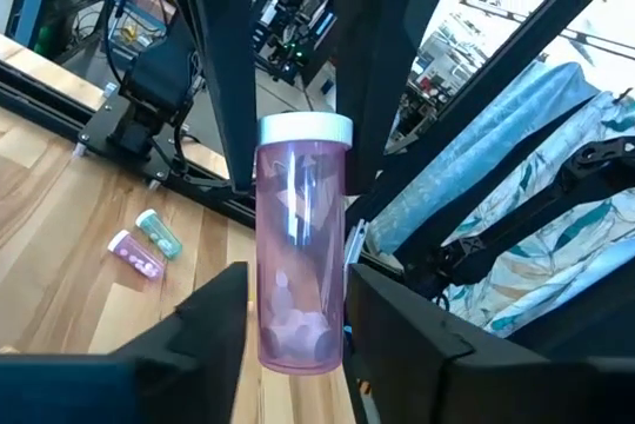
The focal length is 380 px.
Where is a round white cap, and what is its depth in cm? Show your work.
Pixel: (294, 125)
Edges: (259, 128), (352, 130)
Size in the image = sqrt((352 - 259)^2 + (130 - 128)^2) = 93 px
Actual size: about 2.7 cm
Depth = focal length * actual size / size in the image = 380 * 2.7 / 93 = 11.0 cm
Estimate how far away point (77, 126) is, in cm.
51.7
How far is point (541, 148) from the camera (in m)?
2.326
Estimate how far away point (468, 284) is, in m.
0.693
